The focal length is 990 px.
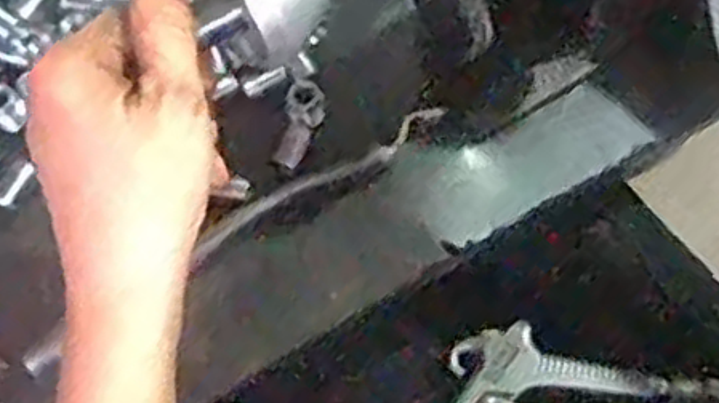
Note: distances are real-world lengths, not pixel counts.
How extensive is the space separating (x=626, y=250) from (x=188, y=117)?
366 mm

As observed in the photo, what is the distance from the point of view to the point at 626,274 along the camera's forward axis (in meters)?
0.61

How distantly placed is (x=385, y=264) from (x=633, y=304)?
0.16m

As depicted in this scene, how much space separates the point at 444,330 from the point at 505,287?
47 millimetres

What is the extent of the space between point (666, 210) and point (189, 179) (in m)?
1.00

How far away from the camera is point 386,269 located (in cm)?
61.2

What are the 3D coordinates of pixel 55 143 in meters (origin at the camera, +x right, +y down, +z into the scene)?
(-0.098, -0.018, 0.325)

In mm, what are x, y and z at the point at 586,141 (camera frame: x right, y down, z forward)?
(120, -31, 521)

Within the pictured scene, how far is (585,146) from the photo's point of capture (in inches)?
20.52

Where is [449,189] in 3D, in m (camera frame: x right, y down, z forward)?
(0.047, -0.006, 0.519)

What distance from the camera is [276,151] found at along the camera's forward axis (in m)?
0.51

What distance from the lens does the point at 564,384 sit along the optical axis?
23.16 inches

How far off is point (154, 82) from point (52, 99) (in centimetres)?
3.3

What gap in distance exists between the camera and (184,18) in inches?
13.65

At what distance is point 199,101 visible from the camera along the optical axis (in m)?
0.33

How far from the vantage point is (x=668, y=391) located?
571 millimetres

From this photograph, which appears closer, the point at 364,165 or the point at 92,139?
the point at 92,139

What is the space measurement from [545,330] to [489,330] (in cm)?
3.5

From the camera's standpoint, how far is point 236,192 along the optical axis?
0.49 m

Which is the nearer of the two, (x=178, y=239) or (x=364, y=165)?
(x=178, y=239)

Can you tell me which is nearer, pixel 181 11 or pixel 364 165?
pixel 181 11
